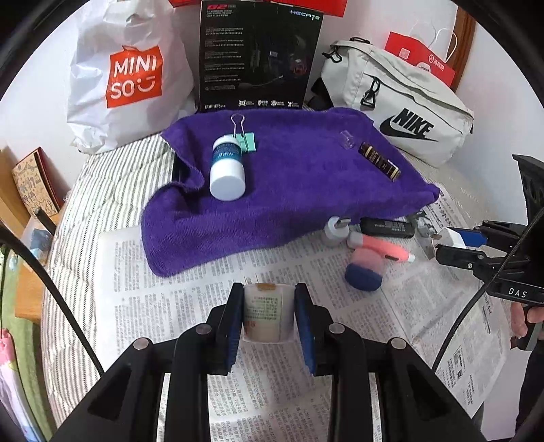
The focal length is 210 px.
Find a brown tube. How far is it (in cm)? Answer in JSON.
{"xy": [379, 162], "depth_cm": 28.0}
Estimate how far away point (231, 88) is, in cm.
30.6
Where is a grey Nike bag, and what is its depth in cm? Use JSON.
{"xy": [398, 102], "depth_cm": 28.2}
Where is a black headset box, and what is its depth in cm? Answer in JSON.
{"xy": [258, 58], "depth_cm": 26.5}
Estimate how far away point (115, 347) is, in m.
0.121
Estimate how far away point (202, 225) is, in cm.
15.8
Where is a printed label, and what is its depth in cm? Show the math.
Pixel: (269, 313)
Edges: (244, 313), (280, 306)
Apparent size = √((280 - 244)² + (313 - 306)²) = 37 px
Physical size ≈ 1.8 cm
Depth = focal length · physical size / apparent size = 210 · 1.8 / 37 = 10.2 cm
